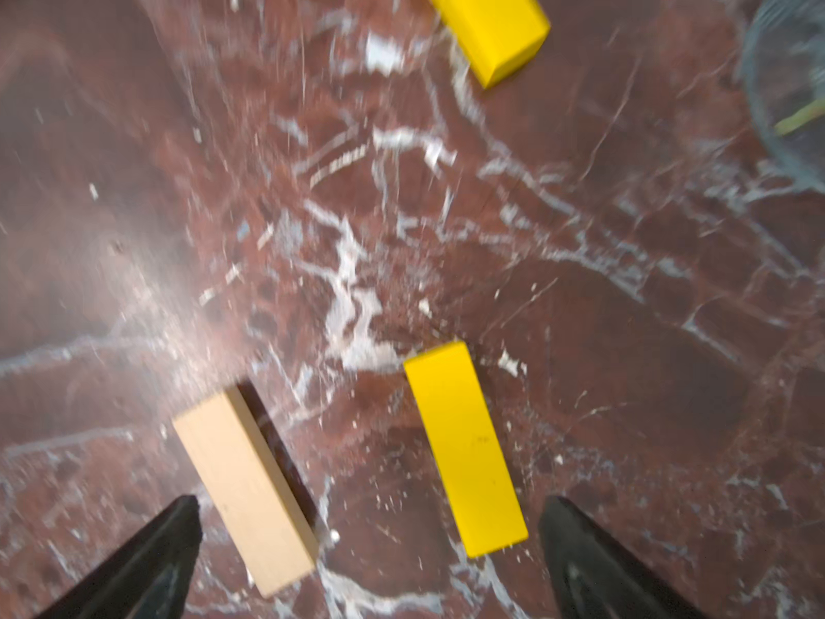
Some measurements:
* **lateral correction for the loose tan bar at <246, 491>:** left
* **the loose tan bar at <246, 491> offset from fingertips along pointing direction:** 49 mm
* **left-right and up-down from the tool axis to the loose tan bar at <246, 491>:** 59 mm left and 57 mm down
